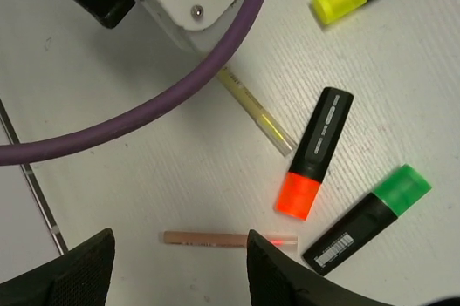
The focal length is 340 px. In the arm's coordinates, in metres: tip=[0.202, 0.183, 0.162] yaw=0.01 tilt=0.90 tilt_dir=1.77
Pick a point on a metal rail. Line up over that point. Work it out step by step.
Metal rail: at (2, 125)
Where the gripper would land: (226, 218)
Offset right in the image ≈ -0.230 m
Offset up in the image ≈ 0.088 m
Image right, in the arm's axes = (cos(yaw), sin(yaw)) = (cos(0.01), sin(0.01)) = (1.000, 0.010)
Image up, in the arm's axes = (-sin(yaw), cos(yaw)) = (-0.010, 1.000)
Move = offset right × image right + offset up × image up = -0.230 × (1.000, 0.010) + 0.088 × (-0.010, 1.000) = (-0.231, 0.086) m
Goal = tip + move = (0.202, 0.183) + (-0.231, 0.086) = (-0.029, 0.269) m
Distance to move = √((-0.231)² + 0.086²) = 0.246 m
Lined up before moving (within 0.02 m)? 0.246 ≥ 0.02, so no
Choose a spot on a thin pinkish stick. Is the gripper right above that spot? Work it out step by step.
Thin pinkish stick: at (207, 239)
Where the gripper would land: (226, 218)
Offset right in the image ≈ -0.015 m
Offset up in the image ≈ -0.018 m
Image right, in the arm's axes = (cos(yaw), sin(yaw)) = (cos(0.01), sin(0.01)) = (1.000, 0.010)
Image up, in the arm's axes = (-sin(yaw), cos(yaw)) = (-0.010, 1.000)
Move = offset right × image right + offset up × image up = -0.015 × (1.000, 0.010) + (-0.018) × (-0.010, 1.000) = (-0.015, -0.018) m
Goal = tip + move = (0.202, 0.183) + (-0.015, -0.018) = (0.187, 0.165) m
Distance to move = √((-0.015)² + (-0.018)²) = 0.023 m
Lined up (within 0.02 m)? 0.023 ≥ 0.02, so no
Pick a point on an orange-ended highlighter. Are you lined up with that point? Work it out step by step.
Orange-ended highlighter: at (313, 151)
Where the gripper would land: (226, 218)
Offset right in the image ≈ 0.070 m
Offset up in the image ≈ 0.055 m
Image right, in the arm's axes = (cos(yaw), sin(yaw)) = (cos(0.01), sin(0.01)) = (1.000, 0.010)
Image up, in the arm's axes = (-sin(yaw), cos(yaw)) = (-0.010, 1.000)
Move = offset right × image right + offset up × image up = 0.070 × (1.000, 0.010) + 0.055 × (-0.010, 1.000) = (0.069, 0.056) m
Goal = tip + move = (0.202, 0.183) + (0.069, 0.056) = (0.271, 0.239) m
Distance to move = √(0.069² + 0.056²) = 0.089 m
Lined up (within 0.02 m)? 0.089 ≥ 0.02, so no
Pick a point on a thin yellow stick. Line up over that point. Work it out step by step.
Thin yellow stick: at (255, 112)
Where the gripper would land: (226, 218)
Offset right in the image ≈ 0.024 m
Offset up in the image ≈ 0.089 m
Image right, in the arm's axes = (cos(yaw), sin(yaw)) = (cos(0.01), sin(0.01)) = (1.000, 0.010)
Image up, in the arm's axes = (-sin(yaw), cos(yaw)) = (-0.010, 1.000)
Move = offset right × image right + offset up × image up = 0.024 × (1.000, 0.010) + 0.089 × (-0.010, 1.000) = (0.023, 0.089) m
Goal = tip + move = (0.202, 0.183) + (0.023, 0.089) = (0.225, 0.272) m
Distance to move = √(0.023² + 0.089²) = 0.092 m
Lined up before moving (within 0.02 m)? 0.092 ≥ 0.02, so no
